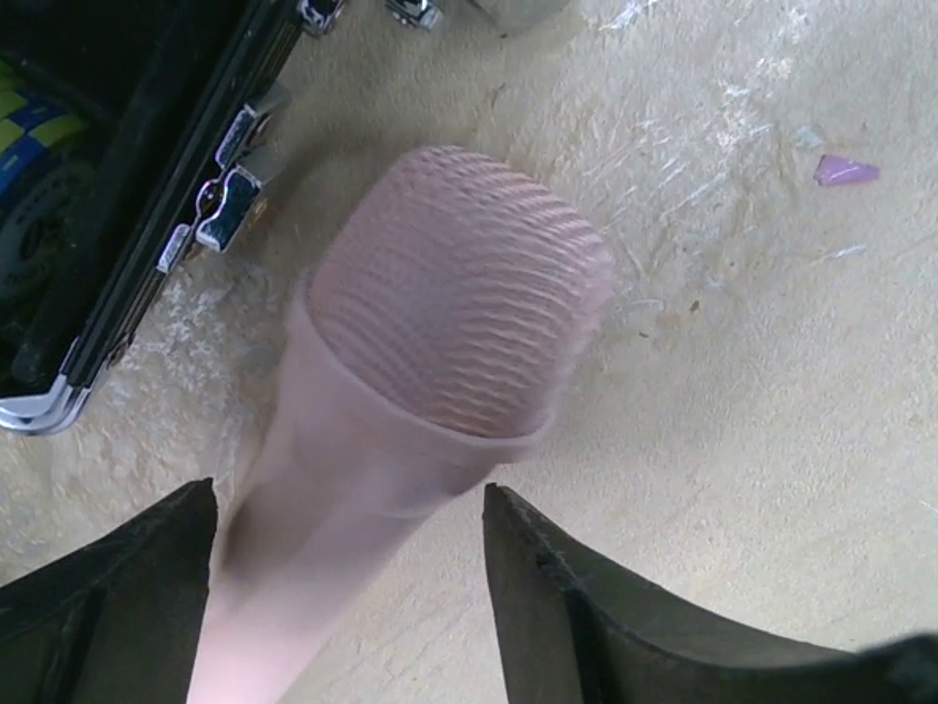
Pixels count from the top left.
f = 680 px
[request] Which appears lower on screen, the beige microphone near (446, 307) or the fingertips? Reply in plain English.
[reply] In the camera image, the fingertips appear lower than the beige microphone near (446, 307).
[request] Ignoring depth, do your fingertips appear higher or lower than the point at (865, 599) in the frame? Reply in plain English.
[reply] The fingertips are higher in the frame.
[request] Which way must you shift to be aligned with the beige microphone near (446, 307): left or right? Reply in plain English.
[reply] The lateral correction needed for the beige microphone near (446, 307) is to the right.
